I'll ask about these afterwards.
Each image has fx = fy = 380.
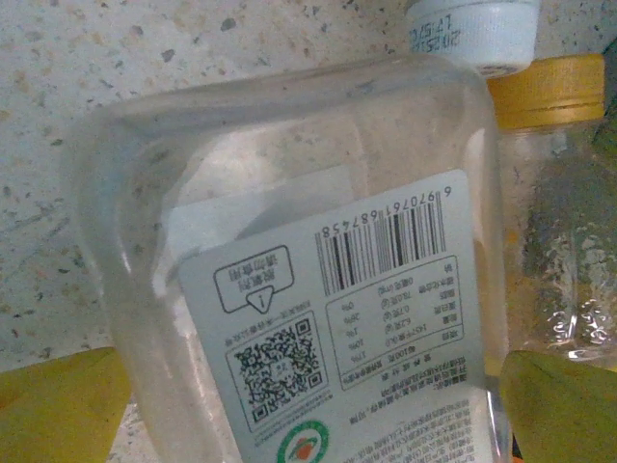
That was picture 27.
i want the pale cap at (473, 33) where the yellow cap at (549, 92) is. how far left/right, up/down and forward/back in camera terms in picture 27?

2.8 cm to the right, then 0.7 cm down, then 1.7 cm forward

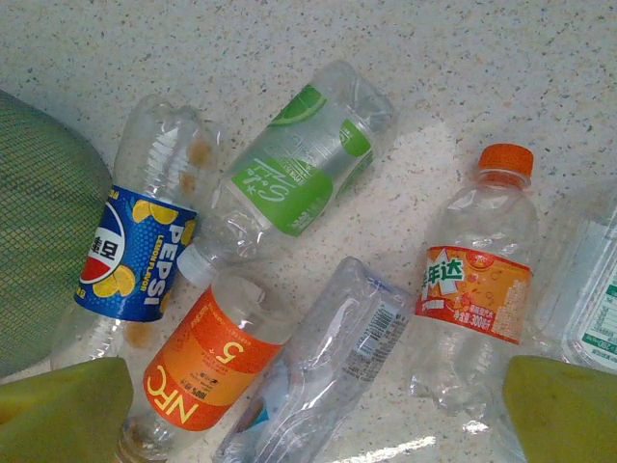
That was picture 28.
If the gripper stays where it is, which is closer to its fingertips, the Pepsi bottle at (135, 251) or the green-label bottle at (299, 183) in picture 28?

the green-label bottle

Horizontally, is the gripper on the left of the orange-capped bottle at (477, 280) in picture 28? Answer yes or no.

yes

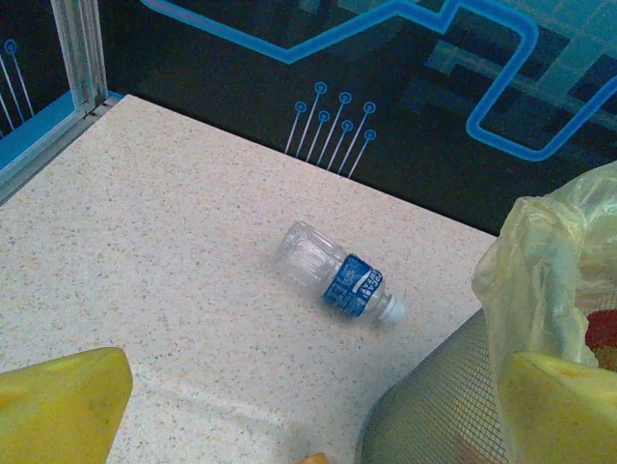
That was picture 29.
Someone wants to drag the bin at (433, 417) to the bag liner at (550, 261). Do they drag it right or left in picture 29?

right

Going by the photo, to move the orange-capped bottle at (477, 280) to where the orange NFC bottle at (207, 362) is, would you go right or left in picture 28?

left

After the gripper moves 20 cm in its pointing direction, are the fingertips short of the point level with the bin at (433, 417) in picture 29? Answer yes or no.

no

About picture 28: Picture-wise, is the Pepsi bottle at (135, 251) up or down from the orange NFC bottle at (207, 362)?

up

